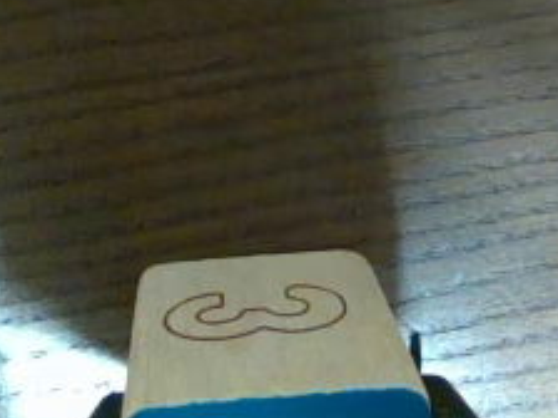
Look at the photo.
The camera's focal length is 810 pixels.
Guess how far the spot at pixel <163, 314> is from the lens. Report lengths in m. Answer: 0.089 m
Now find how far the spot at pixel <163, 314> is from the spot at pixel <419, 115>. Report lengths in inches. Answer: 1.5 in
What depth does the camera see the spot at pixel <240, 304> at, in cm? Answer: 9.1 cm
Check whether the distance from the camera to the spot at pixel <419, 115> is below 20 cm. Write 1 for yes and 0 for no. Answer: 1
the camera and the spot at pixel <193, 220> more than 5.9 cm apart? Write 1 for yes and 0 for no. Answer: 1
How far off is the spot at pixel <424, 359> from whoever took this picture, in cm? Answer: 11.3 cm
